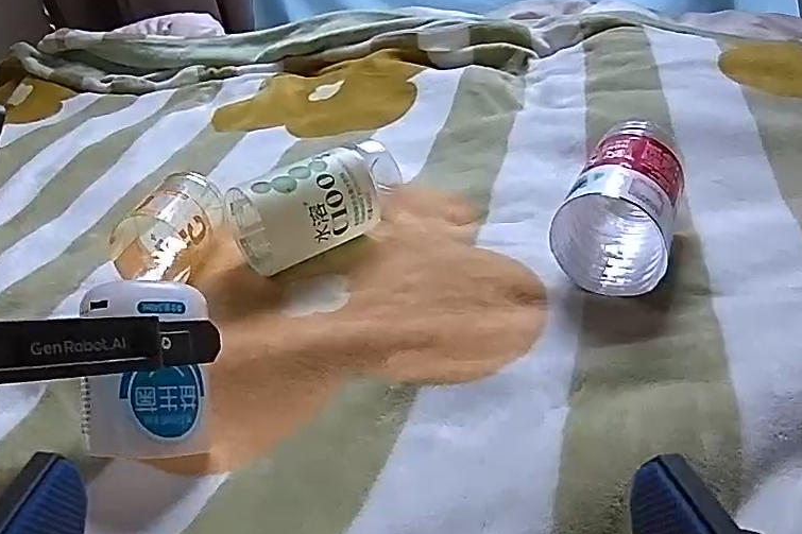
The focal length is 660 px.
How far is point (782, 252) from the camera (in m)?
0.32
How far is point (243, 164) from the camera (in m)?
0.59
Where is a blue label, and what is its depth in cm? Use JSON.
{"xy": [166, 397], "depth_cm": 25.0}
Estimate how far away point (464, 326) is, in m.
0.32
